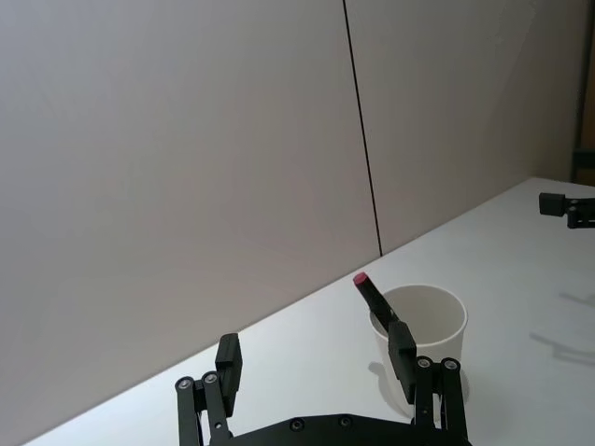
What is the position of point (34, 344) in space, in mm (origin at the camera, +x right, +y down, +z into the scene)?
(-295, 137, 411)

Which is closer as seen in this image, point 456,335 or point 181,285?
point 456,335

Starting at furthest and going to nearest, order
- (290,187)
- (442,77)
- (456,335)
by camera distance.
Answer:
(442,77), (290,187), (456,335)

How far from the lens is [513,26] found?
631mm

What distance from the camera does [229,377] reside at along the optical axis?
0.531 feet

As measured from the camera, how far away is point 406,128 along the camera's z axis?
0.586 metres

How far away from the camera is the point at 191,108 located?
430 millimetres

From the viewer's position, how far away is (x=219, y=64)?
0.433 metres

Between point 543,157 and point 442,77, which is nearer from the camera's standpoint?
point 442,77

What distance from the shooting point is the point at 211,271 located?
19.30 inches

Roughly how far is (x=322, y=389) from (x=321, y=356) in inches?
2.00

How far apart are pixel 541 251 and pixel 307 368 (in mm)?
415

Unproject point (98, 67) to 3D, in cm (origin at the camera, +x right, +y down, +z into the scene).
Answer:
(-20.7, -16.2, 37.7)

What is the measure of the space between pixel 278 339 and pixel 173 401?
0.155 metres

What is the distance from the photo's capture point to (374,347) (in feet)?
1.552

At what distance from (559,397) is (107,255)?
502 millimetres

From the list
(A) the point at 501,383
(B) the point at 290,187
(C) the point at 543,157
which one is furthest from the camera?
(C) the point at 543,157

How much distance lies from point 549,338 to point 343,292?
270mm

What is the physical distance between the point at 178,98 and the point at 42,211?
7.47 inches

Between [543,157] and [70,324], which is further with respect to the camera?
[543,157]

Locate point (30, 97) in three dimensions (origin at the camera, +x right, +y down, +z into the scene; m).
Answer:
(-0.262, -0.123, 0.357)

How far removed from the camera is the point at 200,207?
46.3 centimetres

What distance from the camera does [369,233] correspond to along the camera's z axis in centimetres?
60.3
